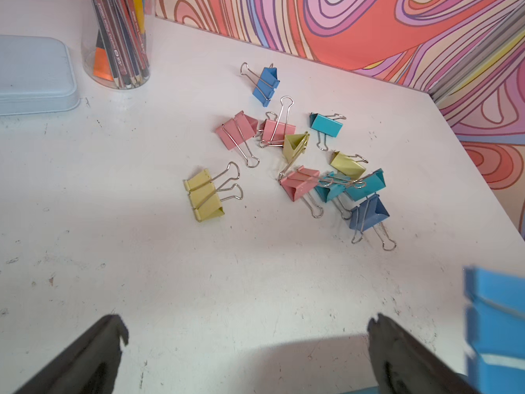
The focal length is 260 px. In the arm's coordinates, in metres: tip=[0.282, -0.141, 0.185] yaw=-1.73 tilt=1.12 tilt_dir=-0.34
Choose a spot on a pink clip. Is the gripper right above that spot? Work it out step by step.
Pink clip: pixel (301, 180)
Going straight down, the gripper lands at: (171, 359)
Error right in the picture ≈ 0.142 m
Error up in the picture ≈ 0.198 m
Picture right, in the arm's axes = (cos(yaw), sin(yaw)) = (cos(-1.73), sin(-1.73)) = (-0.159, -0.987)
Picture up, in the arm's axes = (-sin(yaw), cos(yaw)) = (0.987, -0.159)
Move = error right · picture right + error up · picture up = 0.142 · (-0.159, -0.987) + 0.198 · (0.987, -0.159) = (0.173, -0.172) m
New position = tip + move = (0.282, -0.141) + (0.173, -0.172) = (0.455, -0.313) m
Length of the move = √(0.173² + (-0.172)²) = 0.244 m
Lined up (within 0.02 m)? 0.244 ≥ 0.02, so no
